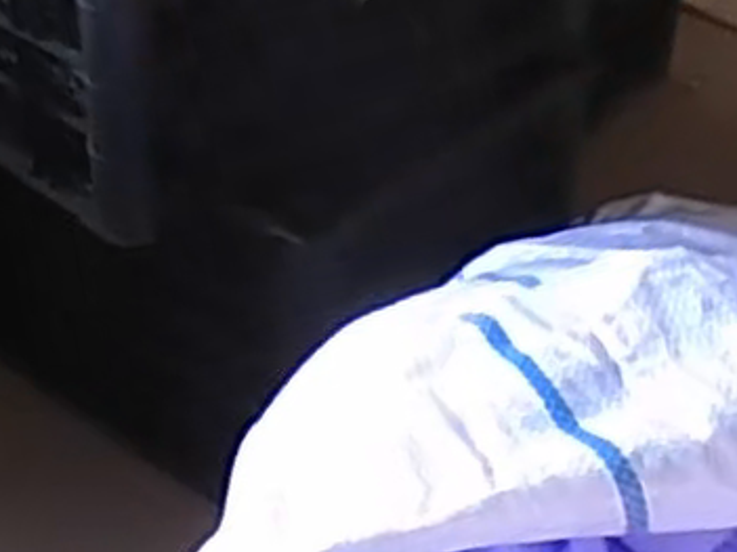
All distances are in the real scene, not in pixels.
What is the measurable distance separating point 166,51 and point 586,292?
402 millimetres

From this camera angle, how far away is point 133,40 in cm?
83.4

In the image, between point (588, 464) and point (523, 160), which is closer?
point (588, 464)

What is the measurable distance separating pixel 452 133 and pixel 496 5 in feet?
0.34

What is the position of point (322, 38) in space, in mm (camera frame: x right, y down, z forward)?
(-31, -161, 969)

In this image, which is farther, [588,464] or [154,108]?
[154,108]

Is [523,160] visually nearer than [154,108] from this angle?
No

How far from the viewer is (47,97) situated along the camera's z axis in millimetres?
900

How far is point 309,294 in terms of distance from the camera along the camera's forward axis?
0.92m

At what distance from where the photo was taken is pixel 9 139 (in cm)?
96.3

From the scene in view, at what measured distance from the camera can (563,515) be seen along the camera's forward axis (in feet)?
1.50

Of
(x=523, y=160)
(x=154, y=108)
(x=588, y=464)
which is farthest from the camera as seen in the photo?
(x=523, y=160)

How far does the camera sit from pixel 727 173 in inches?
66.00

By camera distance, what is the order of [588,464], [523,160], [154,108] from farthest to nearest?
[523,160]
[154,108]
[588,464]

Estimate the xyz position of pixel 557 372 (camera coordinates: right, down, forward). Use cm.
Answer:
(6.6, 3.4, 50.9)

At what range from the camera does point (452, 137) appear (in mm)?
1108

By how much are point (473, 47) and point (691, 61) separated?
31.02 inches

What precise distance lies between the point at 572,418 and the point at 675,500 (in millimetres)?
44

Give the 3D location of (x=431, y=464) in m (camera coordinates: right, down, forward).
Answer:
(0.020, 0.062, 0.474)

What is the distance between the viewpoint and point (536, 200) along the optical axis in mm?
1187

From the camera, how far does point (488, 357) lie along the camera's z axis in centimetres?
52.0

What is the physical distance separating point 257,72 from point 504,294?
16.31 inches

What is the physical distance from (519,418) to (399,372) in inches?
2.03
